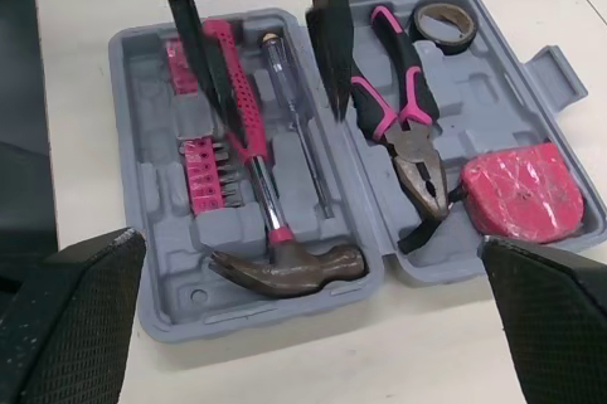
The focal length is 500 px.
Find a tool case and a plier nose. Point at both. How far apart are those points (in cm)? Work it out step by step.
Tool case: at (500, 102), depth ≈ 30.2 cm
Plier nose: at (406, 130), depth ≈ 28.7 cm
Offset across the image ≈ 6.5 cm
Depth offset = 30.2 - 28.7 = 1.5 cm
Straight-line distance = √(offset across the image² + depth offset²) = √(6.5² + 1.5²) = 6.7 cm
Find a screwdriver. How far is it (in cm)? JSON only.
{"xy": [282, 73], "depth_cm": 30.2}
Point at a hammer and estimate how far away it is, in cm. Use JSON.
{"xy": [296, 272], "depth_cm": 23.8}
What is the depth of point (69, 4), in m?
0.35
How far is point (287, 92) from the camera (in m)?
0.30
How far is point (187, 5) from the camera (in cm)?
20.9
